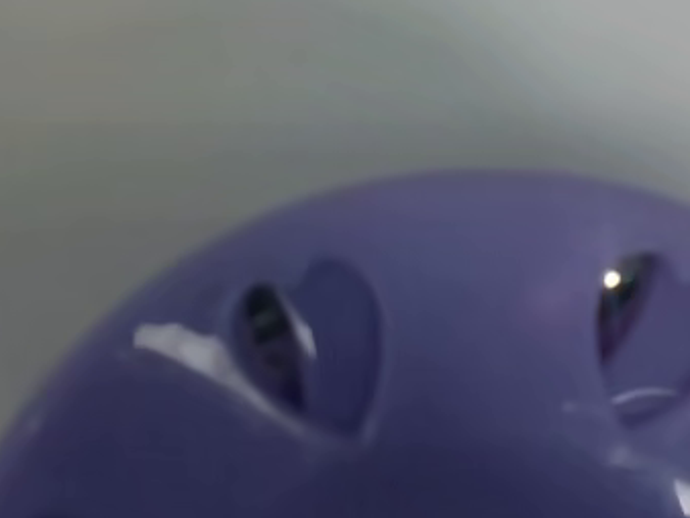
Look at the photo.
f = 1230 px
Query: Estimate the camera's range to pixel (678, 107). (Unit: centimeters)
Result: 12.3 centimeters
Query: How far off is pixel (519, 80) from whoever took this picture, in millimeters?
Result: 123 millimeters
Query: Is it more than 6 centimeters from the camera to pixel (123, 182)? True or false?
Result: True
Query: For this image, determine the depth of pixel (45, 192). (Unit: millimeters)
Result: 126 millimeters
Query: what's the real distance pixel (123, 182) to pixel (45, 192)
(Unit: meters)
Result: 0.008 meters
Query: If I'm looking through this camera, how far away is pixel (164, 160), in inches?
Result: 4.9 inches
